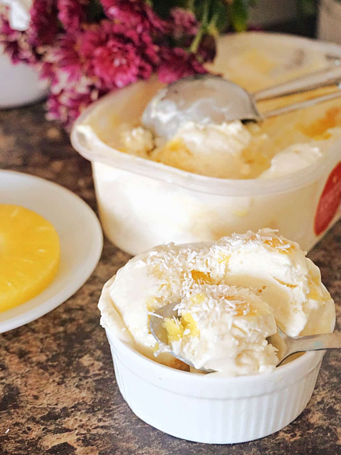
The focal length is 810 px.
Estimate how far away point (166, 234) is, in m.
0.447
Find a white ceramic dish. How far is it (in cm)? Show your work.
Pixel: (213, 397)
Opposite edges: (120, 390), (308, 401)
Size in pixels = √((308 - 120)² + (401 - 390)²) = 188 px
True size ≈ 7.9 cm
Depth = focal length × true size / size in pixels = 810 × 7.9 / 188 = 34.0 cm
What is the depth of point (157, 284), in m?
0.355
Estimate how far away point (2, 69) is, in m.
0.616
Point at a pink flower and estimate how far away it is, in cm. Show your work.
Pixel: (116, 55)
Opposite edges: (81, 47), (153, 63)
Size in pixels = √((153 - 81)² + (63 - 47)²) = 74 px
True size ≈ 4.6 cm
Depth = focal length × true size / size in pixels = 810 × 4.6 / 74 = 50.4 cm
